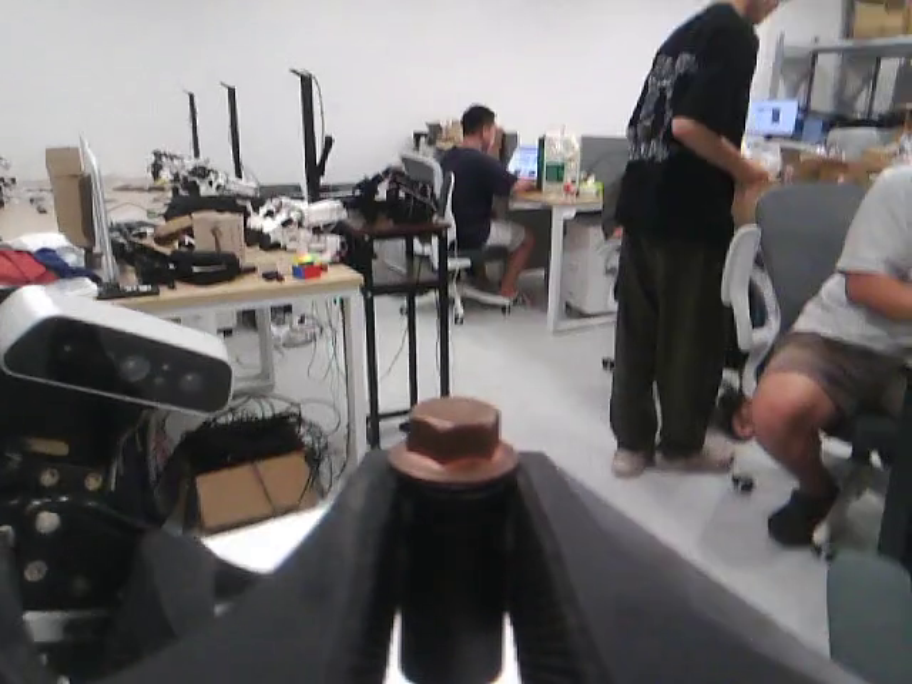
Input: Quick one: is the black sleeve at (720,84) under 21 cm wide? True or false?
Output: True.
